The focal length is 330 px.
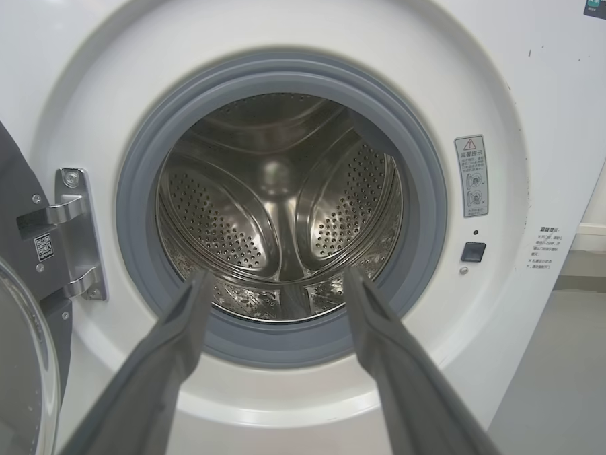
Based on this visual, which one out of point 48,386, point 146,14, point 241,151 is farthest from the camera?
point 241,151

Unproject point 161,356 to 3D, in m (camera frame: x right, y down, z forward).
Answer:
(-0.033, 0.030, 0.072)

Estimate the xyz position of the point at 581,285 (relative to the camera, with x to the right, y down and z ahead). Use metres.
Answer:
(1.136, 0.239, 1.375)

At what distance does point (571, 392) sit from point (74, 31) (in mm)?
1194

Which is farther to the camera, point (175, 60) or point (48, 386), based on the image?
point (175, 60)

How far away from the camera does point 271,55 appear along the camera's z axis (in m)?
0.285

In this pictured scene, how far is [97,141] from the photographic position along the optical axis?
0.291m

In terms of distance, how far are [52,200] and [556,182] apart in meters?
0.483

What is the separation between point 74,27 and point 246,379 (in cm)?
39.6

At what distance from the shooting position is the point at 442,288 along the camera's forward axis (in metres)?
0.379

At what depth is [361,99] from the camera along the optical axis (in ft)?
0.980

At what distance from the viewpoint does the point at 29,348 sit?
6.78 inches

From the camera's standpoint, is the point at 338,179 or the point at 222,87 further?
the point at 338,179

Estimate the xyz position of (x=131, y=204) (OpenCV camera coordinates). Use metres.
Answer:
(-0.168, -0.022, 0.311)

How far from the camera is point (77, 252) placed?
1.014ft

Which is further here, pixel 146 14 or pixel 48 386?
pixel 146 14

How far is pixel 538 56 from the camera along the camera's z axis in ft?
0.950

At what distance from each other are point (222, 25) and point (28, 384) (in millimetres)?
298

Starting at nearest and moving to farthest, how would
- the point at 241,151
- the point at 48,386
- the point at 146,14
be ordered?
1. the point at 48,386
2. the point at 146,14
3. the point at 241,151

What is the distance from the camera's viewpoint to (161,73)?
0.279 metres

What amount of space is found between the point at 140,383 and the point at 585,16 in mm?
402

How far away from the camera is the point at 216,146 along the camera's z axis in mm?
652

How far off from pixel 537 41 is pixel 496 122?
2.65 inches
